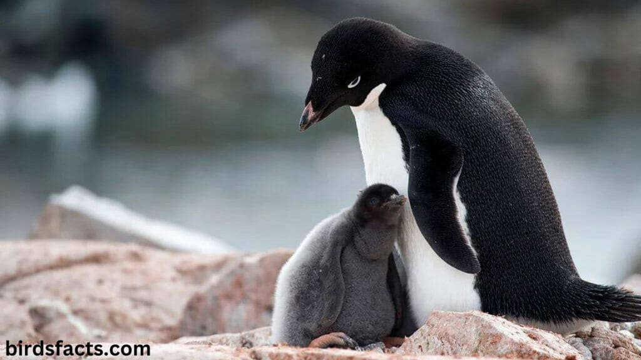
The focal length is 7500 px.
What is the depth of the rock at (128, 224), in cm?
1426.1
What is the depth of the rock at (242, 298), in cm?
1107.2
